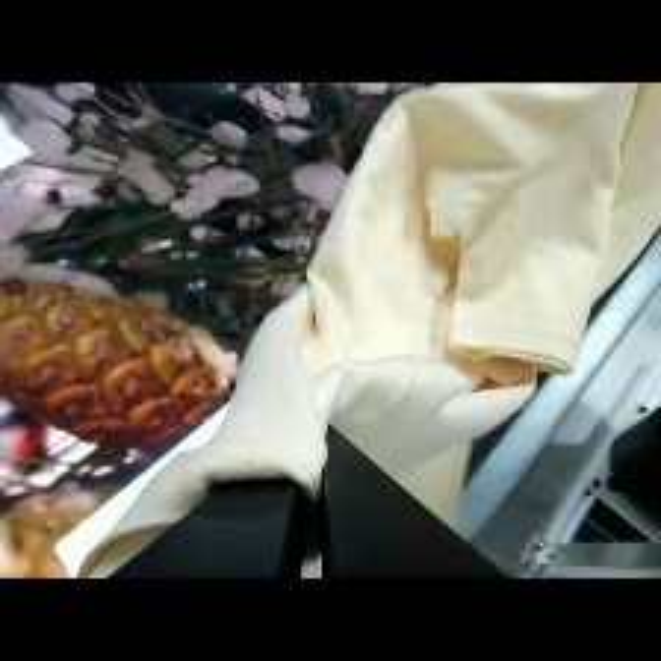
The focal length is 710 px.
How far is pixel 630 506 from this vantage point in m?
0.761

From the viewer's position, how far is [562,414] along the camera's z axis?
82.8 centimetres

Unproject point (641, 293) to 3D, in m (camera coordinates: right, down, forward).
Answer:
(0.455, -0.066, 0.967)

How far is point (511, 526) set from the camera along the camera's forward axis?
2.427 ft

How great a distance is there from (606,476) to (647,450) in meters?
0.062

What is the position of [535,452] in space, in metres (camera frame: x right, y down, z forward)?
(0.254, 0.124, 0.792)

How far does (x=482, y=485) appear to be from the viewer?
75.5 cm

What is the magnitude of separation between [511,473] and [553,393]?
127 mm

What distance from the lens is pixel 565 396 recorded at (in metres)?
0.842

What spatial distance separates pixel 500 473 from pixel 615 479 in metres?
0.128

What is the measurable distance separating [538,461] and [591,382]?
0.476 feet

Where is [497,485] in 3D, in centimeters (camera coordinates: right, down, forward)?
(20.3, 15.4, 75.9)

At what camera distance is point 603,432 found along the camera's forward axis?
32.52 inches

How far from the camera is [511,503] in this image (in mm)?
754

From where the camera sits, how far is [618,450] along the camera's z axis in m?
0.786

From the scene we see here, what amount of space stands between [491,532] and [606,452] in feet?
0.571

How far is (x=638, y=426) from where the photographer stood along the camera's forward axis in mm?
767

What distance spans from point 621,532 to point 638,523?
2.3 cm
